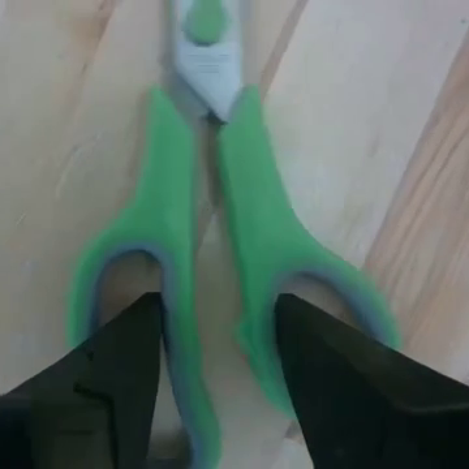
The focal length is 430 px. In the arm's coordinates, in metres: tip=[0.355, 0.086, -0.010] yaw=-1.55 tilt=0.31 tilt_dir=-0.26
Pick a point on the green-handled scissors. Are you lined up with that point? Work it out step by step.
Green-handled scissors: at (262, 214)
Spot straight below the gripper: (216, 306)
Gap right in the picture ≈ 0.011 m
Gap up in the picture ≈ 0.025 m
Picture right, in the arm's axes = (cos(yaw), sin(yaw)) = (cos(-1.55), sin(-1.55)) = (0.021, -1.000)
Picture up, in the arm's axes = (-sin(yaw), cos(yaw)) = (1.000, 0.021)
Move = gap right × picture right + gap up × picture up = 0.011 × (0.021, -1.000) + 0.025 × (1.000, 0.021) = (0.025, -0.010) m
New position = tip + move = (0.355, 0.086) + (0.025, -0.010) = (0.380, 0.076) m
Length of the move = √(0.025² + (-0.010)²) = 0.027 m
Lined up (within 0.02 m)? 0.027 ≥ 0.02, so no
